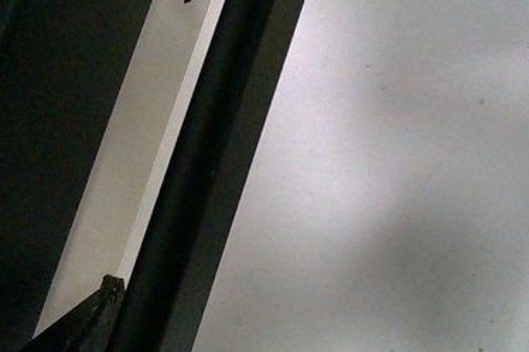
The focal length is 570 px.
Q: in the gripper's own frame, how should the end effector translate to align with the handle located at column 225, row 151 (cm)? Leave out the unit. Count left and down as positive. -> (+1.9, -2.8)
